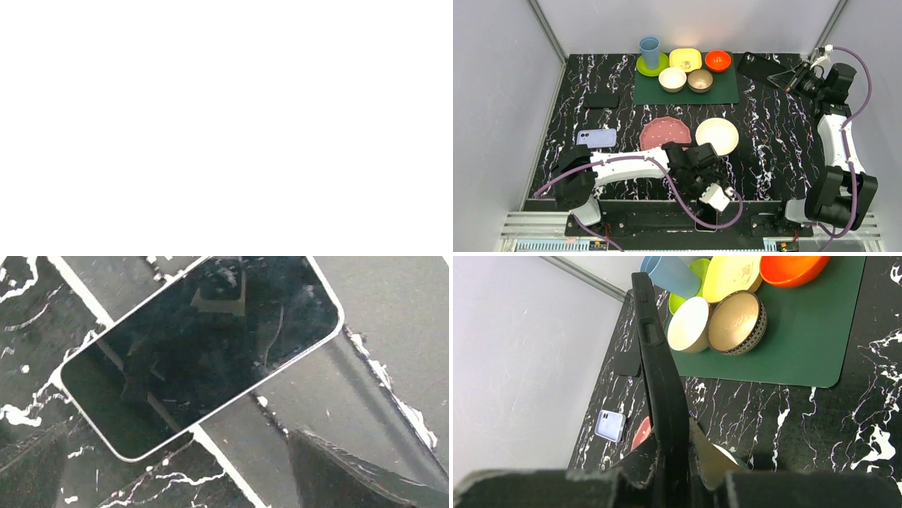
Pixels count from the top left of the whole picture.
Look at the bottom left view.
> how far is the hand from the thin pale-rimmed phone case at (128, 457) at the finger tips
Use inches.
Distance is 3.4 in.
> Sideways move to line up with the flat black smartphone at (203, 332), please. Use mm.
It comes to 11 mm to the right.
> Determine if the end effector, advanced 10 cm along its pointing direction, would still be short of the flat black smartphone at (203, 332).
No
